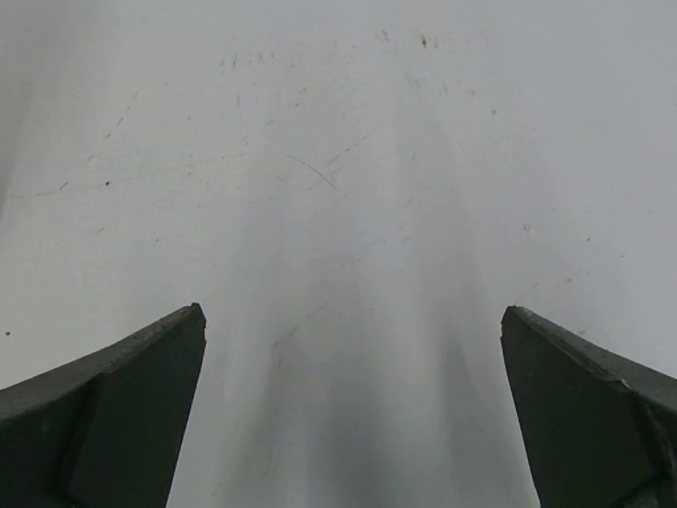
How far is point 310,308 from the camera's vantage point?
0.22 m

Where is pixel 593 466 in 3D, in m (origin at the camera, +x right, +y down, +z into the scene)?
(0.046, 0.038, 0.090)

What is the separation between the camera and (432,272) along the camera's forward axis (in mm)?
222

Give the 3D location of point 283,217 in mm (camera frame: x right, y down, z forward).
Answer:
(-26, -17, 243)

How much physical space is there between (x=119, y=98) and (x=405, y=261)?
0.19 m

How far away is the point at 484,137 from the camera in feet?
0.83

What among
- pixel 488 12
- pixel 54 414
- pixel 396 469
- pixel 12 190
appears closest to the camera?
pixel 54 414

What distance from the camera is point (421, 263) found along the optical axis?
0.736 ft

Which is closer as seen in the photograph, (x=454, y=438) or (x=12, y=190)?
(x=454, y=438)

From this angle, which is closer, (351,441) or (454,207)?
(351,441)

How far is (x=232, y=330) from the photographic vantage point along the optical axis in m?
0.22

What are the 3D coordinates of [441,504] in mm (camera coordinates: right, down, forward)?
(37, 89, 180)

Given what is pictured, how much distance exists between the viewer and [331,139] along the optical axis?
26.1cm

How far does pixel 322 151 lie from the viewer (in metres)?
0.26

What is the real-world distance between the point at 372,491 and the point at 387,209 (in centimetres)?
12.0

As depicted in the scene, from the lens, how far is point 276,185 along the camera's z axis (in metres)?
0.25

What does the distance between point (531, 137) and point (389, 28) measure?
107 millimetres

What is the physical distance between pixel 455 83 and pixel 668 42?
0.383 ft

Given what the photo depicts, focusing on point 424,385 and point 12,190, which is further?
point 12,190

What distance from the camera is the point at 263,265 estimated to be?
23.2 centimetres

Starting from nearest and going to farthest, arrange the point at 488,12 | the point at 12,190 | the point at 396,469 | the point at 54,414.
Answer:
the point at 54,414
the point at 396,469
the point at 12,190
the point at 488,12

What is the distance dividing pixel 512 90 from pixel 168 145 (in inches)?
7.12

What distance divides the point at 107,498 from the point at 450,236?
172mm
